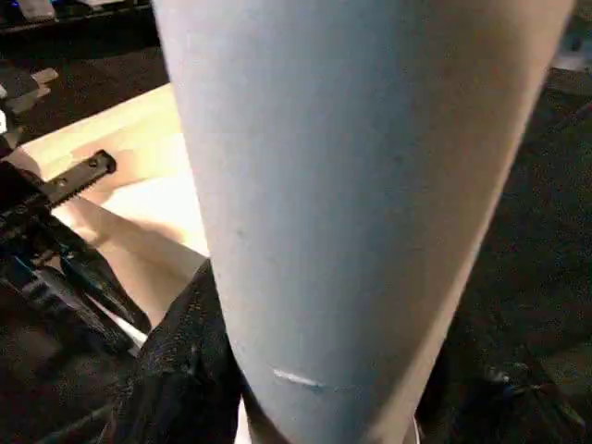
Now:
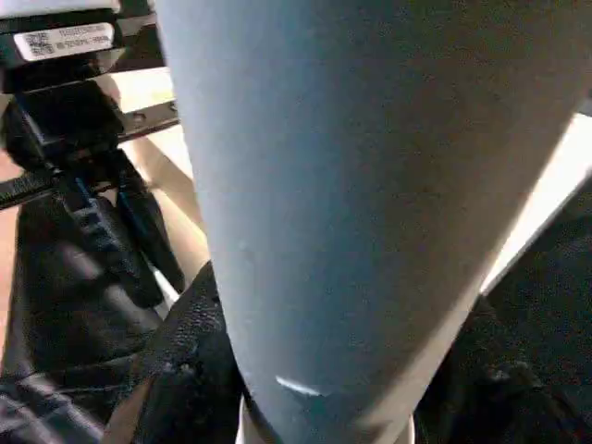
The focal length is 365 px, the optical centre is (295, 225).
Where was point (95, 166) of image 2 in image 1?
[31, 239]
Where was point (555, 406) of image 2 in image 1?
on the gripper
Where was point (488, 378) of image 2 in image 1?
on the gripper
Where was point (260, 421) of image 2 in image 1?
on the gripper
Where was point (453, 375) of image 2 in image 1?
on the gripper
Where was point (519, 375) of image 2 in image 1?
on the gripper
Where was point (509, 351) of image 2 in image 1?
on the gripper
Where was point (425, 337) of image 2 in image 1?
on the gripper
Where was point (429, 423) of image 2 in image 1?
on the gripper
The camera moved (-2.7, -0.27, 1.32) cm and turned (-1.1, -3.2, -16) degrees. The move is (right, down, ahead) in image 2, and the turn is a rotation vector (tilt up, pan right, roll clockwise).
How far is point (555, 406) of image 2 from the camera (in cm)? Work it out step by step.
Same point in image 1: it moves with the camera, so can't triangulate
Estimated depth: about 6.1 cm
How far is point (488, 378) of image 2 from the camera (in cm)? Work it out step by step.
Same point in image 1: it moves with the camera, so can't triangulate
Estimated depth: about 6.8 cm
